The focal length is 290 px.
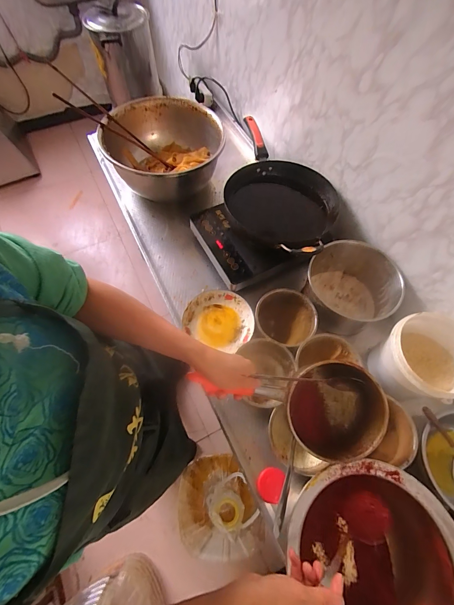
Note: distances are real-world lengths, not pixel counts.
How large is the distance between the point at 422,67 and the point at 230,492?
100.6cm

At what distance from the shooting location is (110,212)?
1794 millimetres

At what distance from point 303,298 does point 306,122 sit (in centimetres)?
51.8

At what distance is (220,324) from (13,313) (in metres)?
0.59

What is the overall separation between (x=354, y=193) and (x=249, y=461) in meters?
0.74

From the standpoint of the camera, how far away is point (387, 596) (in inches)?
21.05

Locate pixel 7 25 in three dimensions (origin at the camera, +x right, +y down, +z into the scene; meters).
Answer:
(-1.202, -1.514, 1.609)

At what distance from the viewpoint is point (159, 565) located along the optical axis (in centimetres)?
102.9

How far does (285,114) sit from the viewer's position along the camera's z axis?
34.28 inches

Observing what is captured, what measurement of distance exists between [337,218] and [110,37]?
1099 millimetres

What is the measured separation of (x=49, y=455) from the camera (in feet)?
0.73

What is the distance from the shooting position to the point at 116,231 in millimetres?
1761

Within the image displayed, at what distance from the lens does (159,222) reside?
0.98m

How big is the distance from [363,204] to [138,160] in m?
0.80

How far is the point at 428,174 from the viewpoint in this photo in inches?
23.59

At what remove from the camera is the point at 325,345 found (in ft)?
2.37

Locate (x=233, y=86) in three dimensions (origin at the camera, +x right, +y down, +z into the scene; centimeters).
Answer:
(2.5, -84.2, 114.6)

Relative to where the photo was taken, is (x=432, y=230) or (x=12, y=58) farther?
(x=12, y=58)

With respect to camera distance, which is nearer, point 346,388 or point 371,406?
point 371,406

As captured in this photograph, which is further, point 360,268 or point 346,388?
point 360,268

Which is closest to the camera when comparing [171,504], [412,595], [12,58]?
[412,595]

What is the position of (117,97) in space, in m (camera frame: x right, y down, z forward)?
(-0.495, -0.925, 1.328)

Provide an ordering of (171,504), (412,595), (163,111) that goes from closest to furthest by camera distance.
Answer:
(412,595) < (163,111) < (171,504)
